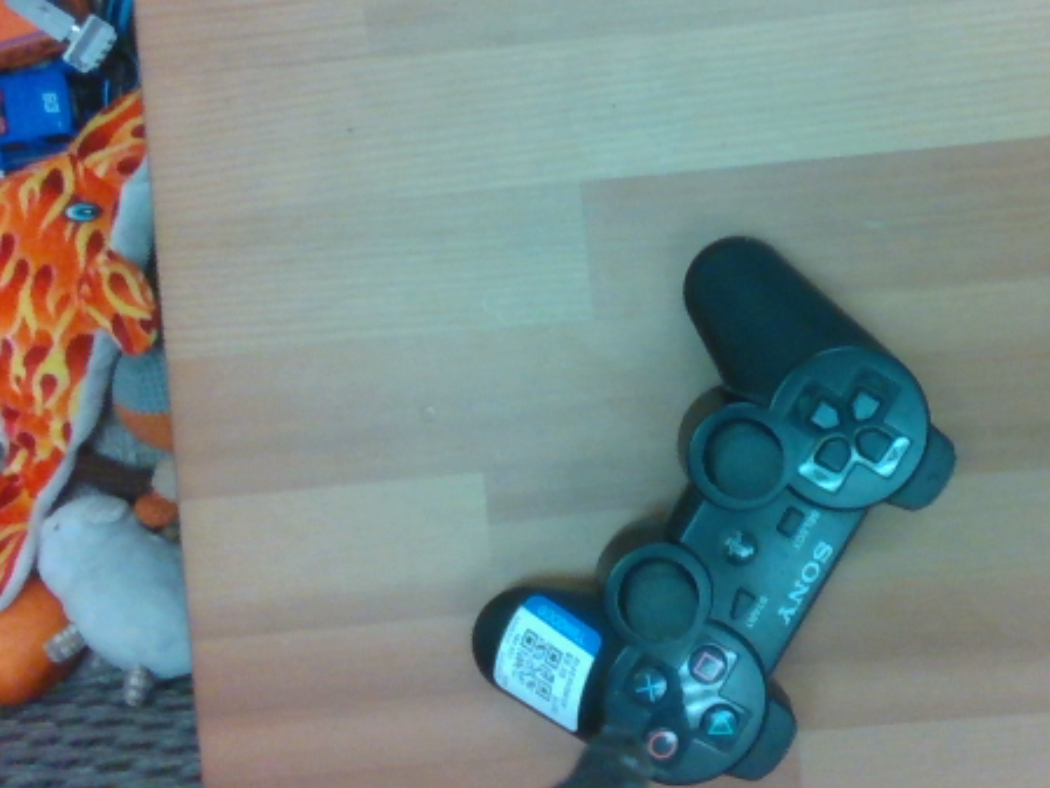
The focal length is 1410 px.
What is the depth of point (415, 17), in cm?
42.3
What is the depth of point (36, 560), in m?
0.706
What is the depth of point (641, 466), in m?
0.420
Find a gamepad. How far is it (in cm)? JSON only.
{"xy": [667, 655], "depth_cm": 37.7}
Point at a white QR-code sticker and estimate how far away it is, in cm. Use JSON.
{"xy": [548, 648], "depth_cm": 38.1}
